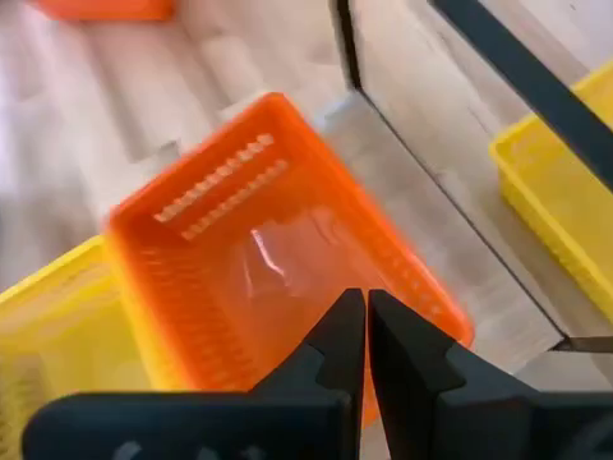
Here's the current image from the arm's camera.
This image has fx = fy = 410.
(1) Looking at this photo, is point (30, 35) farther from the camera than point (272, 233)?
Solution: Yes.
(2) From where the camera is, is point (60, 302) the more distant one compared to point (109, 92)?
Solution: No.
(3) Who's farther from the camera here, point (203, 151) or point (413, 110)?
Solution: It's point (413, 110).
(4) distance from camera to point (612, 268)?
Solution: 24.4 cm from the camera.
